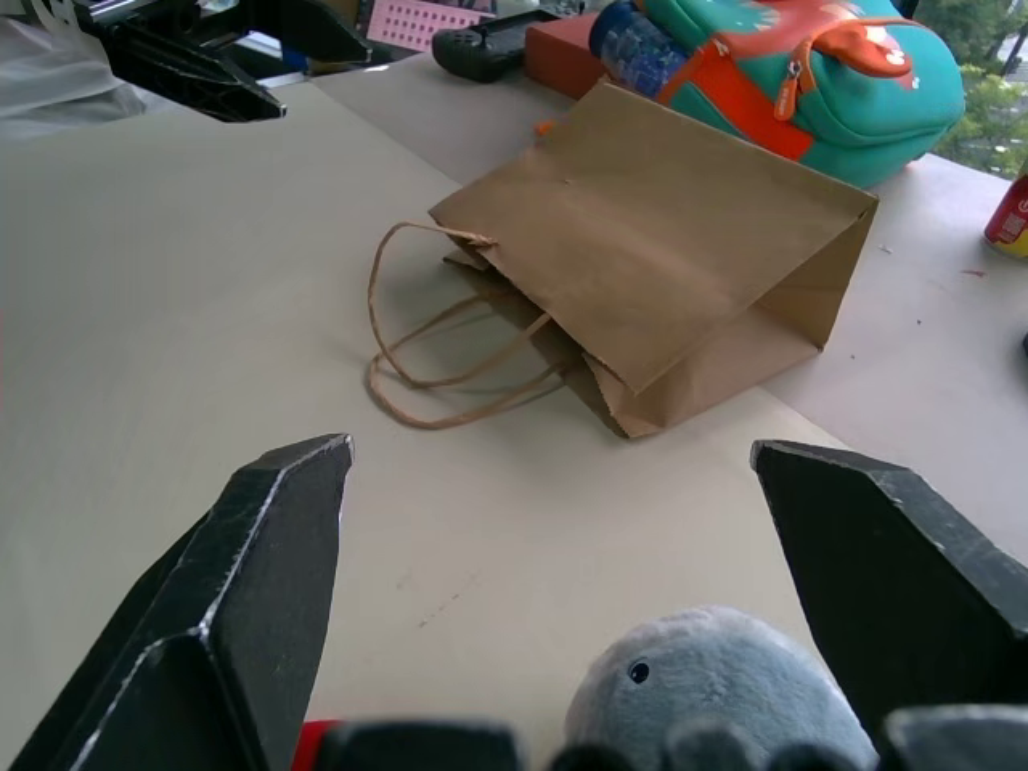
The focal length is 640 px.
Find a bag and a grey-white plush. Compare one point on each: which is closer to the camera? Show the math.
Bag: pixel (669, 261), depth: about 33.4 cm
Grey-white plush: pixel (715, 662), depth: about 15.7 cm
Comparison: 15.7 < 33.4
Answer: grey-white plush
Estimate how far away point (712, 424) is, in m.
0.33
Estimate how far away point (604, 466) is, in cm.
31.1
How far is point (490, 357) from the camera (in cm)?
36.3
